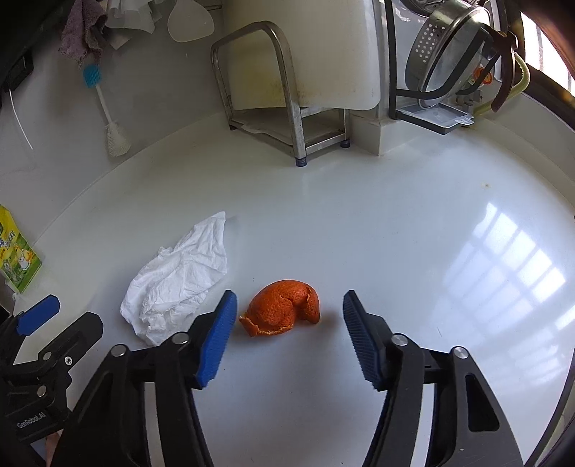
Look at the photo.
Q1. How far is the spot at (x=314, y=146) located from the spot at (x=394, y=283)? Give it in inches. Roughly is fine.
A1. 7 in

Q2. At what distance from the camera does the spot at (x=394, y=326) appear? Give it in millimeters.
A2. 114 mm

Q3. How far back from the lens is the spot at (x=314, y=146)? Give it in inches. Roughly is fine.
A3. 9 in

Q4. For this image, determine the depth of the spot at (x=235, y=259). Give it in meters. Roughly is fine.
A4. 0.16 m

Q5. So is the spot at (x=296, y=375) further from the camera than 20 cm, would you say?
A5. no

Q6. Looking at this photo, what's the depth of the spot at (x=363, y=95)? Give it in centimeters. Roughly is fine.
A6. 13 cm

